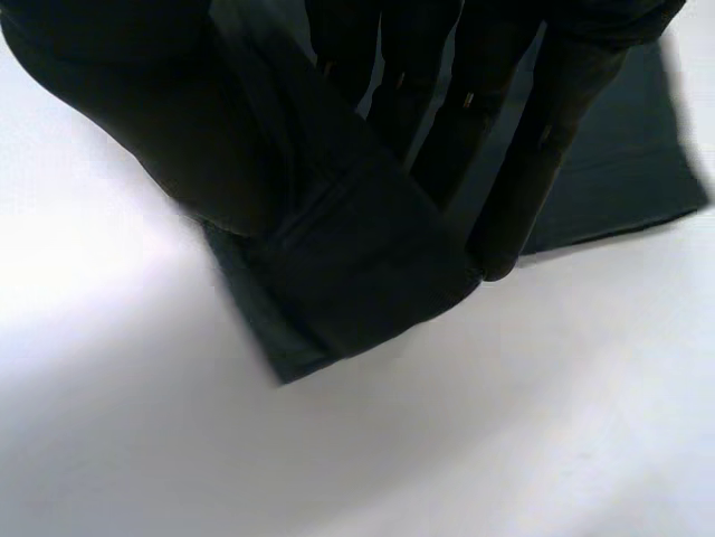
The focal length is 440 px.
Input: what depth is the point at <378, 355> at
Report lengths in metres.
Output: 0.214 metres
